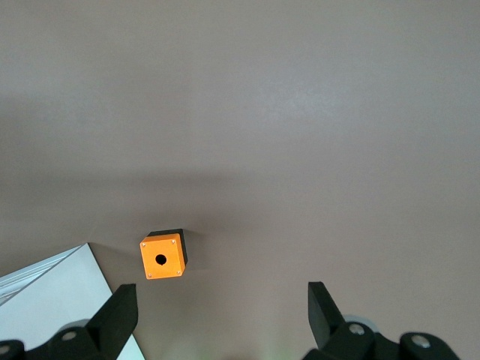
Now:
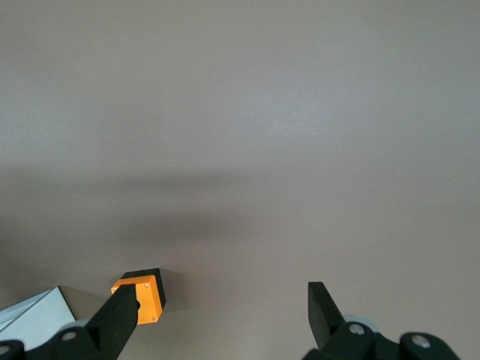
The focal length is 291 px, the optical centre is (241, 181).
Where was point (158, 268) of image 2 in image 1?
[182, 229]
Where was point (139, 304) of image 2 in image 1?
[165, 258]
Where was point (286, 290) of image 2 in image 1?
[300, 253]
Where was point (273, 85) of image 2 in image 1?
[297, 57]
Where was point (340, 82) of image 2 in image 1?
[362, 56]
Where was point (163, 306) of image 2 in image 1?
[186, 263]
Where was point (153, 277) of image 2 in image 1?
[178, 235]
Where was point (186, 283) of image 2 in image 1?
[207, 244]
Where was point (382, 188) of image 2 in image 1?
[395, 159]
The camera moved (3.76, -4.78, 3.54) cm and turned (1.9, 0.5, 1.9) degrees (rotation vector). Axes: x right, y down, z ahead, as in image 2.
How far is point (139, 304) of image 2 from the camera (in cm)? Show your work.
In image 1: (165, 258)
Lens distortion: small
With the camera's turn undone = (165, 258) rotated by (-1.9, -0.5, -1.9) degrees = (164, 271)
Disparity in y = 271 - 304 = -33 px
Pixels from centre = 271 - 181 = 90 px
Depth = (focal length * move down - pixels from centre * move ahead) / disparity = (291 * (-4.78) - 90 * 3.54) / (-33) = (-1390.98 - 318.6) / (-33) = -1709.58 / (-33) = 51.8 cm
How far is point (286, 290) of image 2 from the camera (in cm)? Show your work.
In image 1: (300, 253)
Lens distortion: small
With the camera's turn undone = (300, 253) rotated by (-1.9, -0.5, -1.9) degrees = (300, 261)
Disparity in y = 261 - 290 = -29 px
Pixels from centre = 261 - 181 = 80 px
Depth = (focal length * move down - pixels from centre * move ahead) / disparity = (291 * (-4.78) - 80 * 3.54) / (-29) = (-1390.98 - 283.2) / (-29) = -1674.18 / (-29) = 57.7 cm
